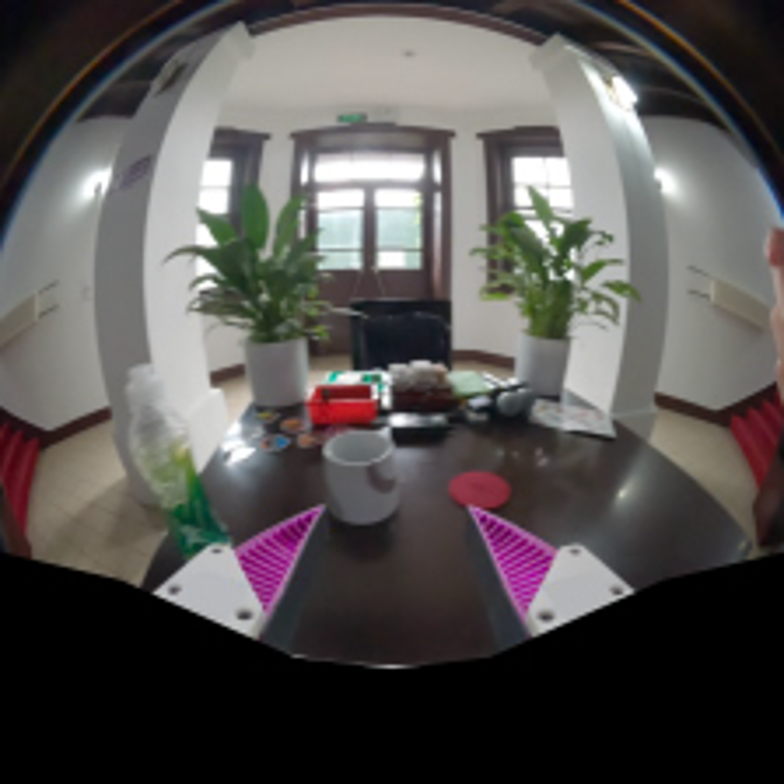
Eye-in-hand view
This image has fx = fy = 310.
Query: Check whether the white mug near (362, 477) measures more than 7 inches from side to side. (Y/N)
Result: N
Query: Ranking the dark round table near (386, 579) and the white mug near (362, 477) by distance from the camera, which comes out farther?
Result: Comparing the white mug near (362, 477) and the dark round table near (386, 579), the more distant object is the white mug.
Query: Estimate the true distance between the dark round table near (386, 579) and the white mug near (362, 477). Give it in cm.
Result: Measured point to point, the dark round table near (386, 579) and the white mug near (362, 477) are 11.8 centimeters apart.
